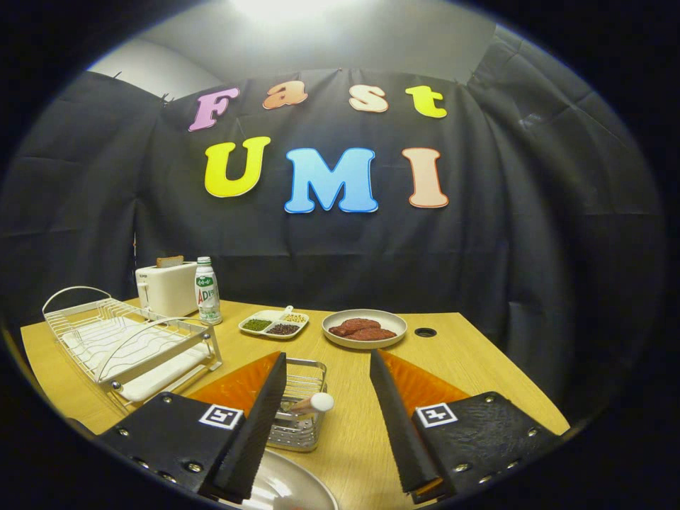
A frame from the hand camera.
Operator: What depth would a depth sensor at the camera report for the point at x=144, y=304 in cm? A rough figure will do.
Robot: 43
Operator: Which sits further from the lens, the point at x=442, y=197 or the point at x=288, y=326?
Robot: point at x=442, y=197
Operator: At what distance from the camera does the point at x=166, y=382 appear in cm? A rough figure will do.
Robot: 21
